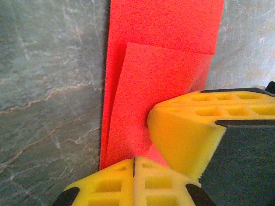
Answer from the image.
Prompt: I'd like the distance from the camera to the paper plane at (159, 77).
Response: 3.6 in

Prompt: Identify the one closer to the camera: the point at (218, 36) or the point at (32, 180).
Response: the point at (32, 180)

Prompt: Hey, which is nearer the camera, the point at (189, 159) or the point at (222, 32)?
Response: the point at (189, 159)

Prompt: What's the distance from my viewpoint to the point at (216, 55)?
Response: 5.4 in

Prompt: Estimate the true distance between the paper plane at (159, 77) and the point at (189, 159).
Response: 1.7 in

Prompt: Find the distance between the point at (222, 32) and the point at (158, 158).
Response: 4.3 in

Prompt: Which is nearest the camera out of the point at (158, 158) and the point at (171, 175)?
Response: the point at (171, 175)

